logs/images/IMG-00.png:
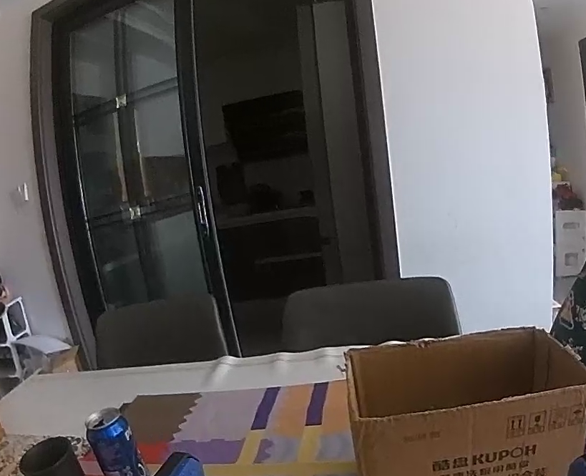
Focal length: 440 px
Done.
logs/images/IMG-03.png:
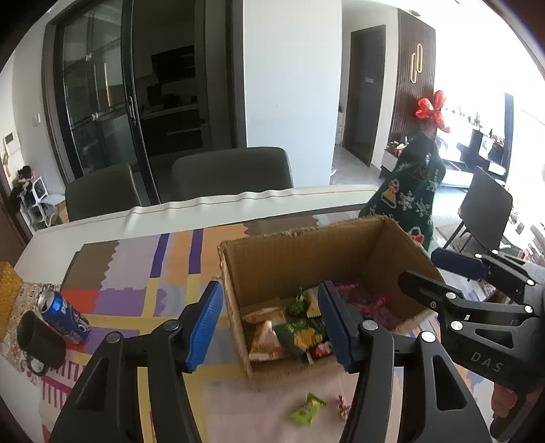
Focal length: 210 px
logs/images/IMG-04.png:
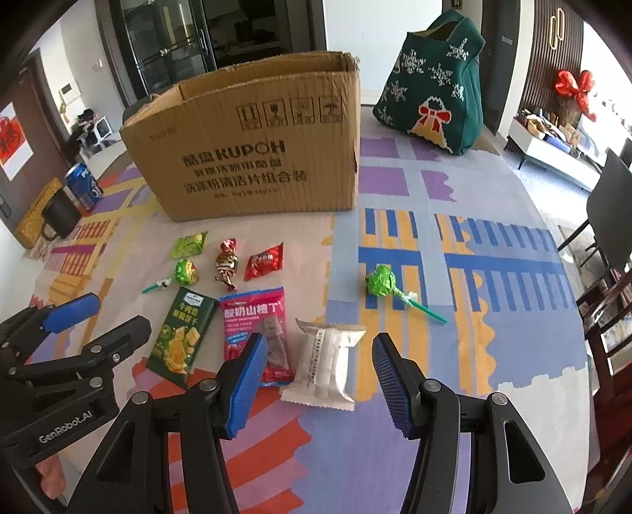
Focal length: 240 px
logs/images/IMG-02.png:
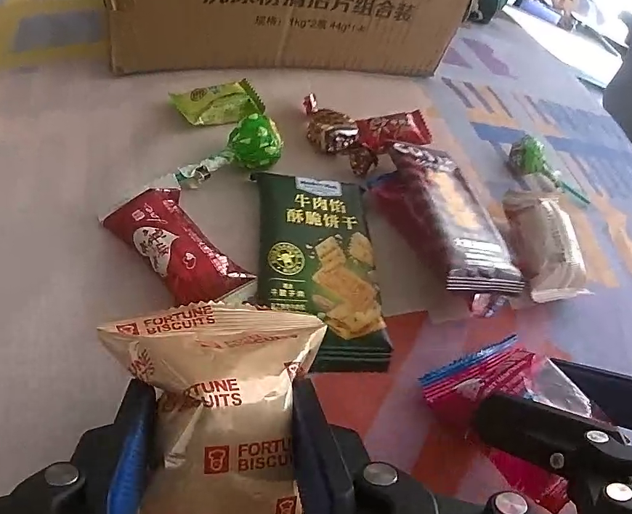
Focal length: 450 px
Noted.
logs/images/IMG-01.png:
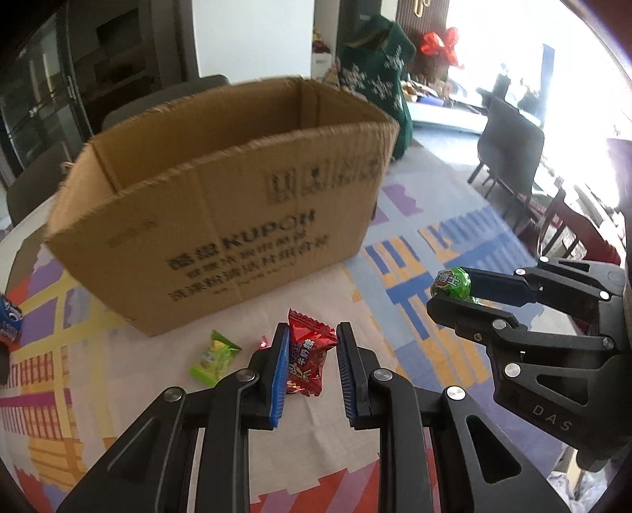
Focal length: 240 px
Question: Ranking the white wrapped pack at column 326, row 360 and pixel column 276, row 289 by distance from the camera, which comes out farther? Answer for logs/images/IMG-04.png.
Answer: pixel column 276, row 289

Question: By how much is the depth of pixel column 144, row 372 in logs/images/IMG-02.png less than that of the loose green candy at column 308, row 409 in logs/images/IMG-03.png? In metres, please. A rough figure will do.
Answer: 0.1

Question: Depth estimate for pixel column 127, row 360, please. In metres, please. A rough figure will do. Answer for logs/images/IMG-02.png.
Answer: 0.1

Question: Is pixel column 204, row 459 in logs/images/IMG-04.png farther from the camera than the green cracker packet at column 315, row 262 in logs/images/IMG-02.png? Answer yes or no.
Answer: no

